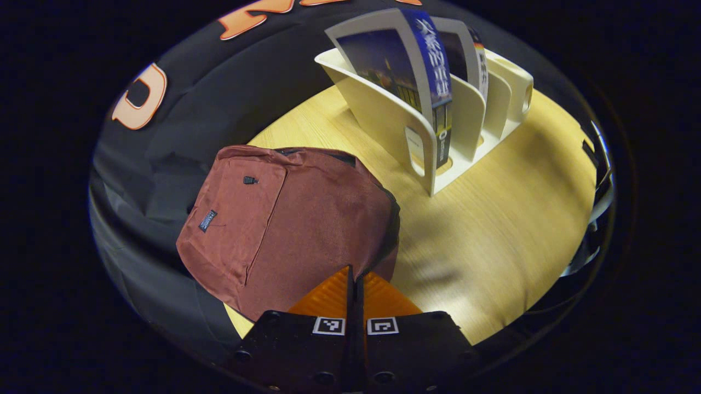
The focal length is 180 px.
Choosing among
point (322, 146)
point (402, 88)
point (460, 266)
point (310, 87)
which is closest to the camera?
point (402, 88)

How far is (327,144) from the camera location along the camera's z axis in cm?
35.5

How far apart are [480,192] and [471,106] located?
0.137 m

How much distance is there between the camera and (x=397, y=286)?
0.198 metres

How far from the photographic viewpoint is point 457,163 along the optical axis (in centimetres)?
23.2

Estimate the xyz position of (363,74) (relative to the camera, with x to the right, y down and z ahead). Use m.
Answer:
(0.019, -0.201, 0.184)

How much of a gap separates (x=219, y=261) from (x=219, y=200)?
0.135 m

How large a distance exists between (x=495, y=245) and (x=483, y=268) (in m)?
0.038

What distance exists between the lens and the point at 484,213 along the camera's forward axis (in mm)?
191

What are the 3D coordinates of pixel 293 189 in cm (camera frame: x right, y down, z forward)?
(-8.1, -1.9, 24.0)

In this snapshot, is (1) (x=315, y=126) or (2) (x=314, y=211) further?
(1) (x=315, y=126)

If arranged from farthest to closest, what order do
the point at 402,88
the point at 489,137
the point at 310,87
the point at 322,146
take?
the point at 310,87
the point at 322,146
the point at 489,137
the point at 402,88

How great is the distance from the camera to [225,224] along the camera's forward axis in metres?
0.249

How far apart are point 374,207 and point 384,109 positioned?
0.403 ft

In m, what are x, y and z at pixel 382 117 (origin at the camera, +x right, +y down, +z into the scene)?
(0.039, -0.113, 0.185)

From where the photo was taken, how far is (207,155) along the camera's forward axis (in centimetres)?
41.3

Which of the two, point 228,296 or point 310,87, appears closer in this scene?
point 228,296

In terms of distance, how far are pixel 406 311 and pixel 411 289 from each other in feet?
0.451

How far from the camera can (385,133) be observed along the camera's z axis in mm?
223

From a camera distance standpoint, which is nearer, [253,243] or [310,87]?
[253,243]

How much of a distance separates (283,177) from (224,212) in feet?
0.473

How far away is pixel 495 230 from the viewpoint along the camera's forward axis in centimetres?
17.5

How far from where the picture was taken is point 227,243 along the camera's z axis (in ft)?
0.760
